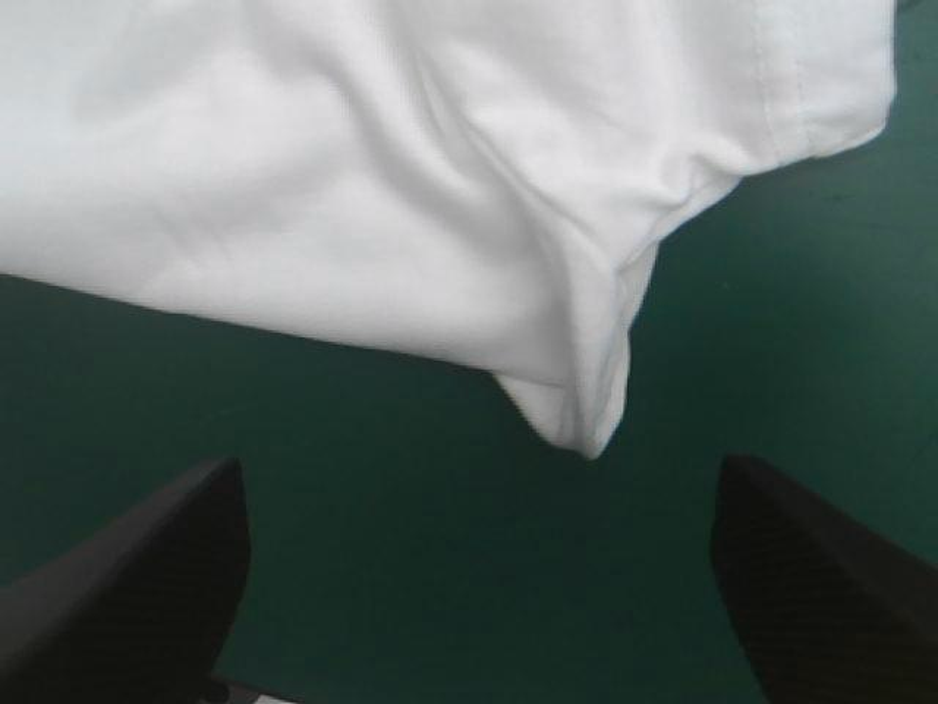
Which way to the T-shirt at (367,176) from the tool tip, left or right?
left

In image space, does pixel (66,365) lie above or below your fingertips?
above

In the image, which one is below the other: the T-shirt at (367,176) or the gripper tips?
the gripper tips

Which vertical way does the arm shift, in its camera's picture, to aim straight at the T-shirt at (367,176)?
up

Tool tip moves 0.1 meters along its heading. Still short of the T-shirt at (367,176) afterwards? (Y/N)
N

